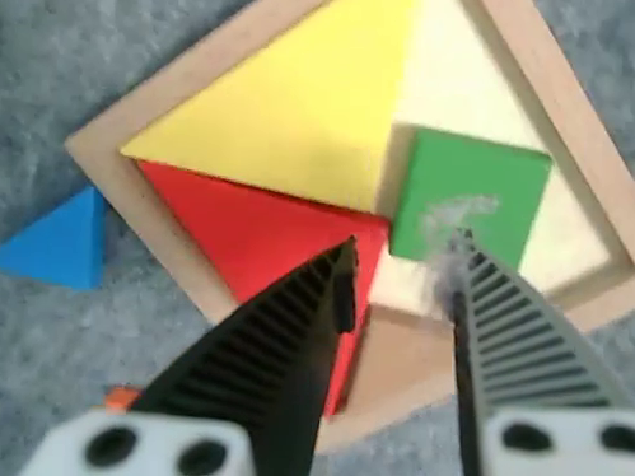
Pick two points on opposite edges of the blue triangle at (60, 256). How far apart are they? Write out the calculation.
Actual size ≈ 2.4 cm
Endpoints: (36, 220), (83, 289)
Apparent size = √((83 - 36)² + (289 - 220)²) = 83 px
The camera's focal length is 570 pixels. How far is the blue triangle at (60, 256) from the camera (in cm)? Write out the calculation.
Depth = focal length · actual size / apparent size = 570 · 2.4 / 83 = 16.5 cm
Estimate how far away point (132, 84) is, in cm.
15.6
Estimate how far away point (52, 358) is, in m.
0.192
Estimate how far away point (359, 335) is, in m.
0.167
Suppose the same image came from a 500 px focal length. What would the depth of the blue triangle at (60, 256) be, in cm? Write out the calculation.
Depth = focal length · actual size / apparent size = 500 · 2.4 / 83 = 14.5 cm
